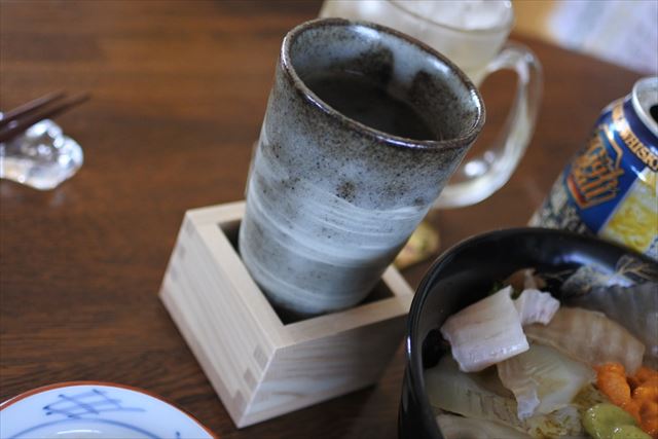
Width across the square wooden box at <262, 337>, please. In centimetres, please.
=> 9.3
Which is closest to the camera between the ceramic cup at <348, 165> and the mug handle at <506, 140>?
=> ceramic cup
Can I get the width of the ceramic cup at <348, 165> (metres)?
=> 0.073
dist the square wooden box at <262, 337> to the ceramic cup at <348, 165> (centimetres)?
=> 8.9
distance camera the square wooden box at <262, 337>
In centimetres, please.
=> 46.7
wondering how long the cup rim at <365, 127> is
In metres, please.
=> 0.079
